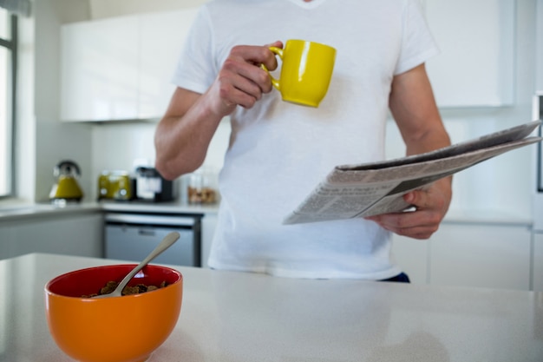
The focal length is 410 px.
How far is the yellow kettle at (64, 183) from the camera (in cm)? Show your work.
Opposite edges: (66, 159), (66, 201)
True size across the view ≈ 27.5 cm
Apparent size = 201 - 159 = 42 px
Distance from the camera = focal length · true size / apparent size = 410 · 27.5 / 42 = 268.5 cm
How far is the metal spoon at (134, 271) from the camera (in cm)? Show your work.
Opposite edges: (103, 297), (179, 233)
True size across the view ≈ 9.8 cm
Apparent size = √((179 - 103)² + (297 - 233)²) = 99 px
Distance from the camera = focal length · true size / apparent size = 410 · 9.8 / 99 = 40.6 cm
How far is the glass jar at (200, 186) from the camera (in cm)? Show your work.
Opposite edges: (202, 168), (202, 204)
True size across the view ≈ 23.3 cm
Apparent size = 204 - 168 = 36 px
Distance from the camera = focal length · true size / apparent size = 410 · 23.3 / 36 = 265.4 cm
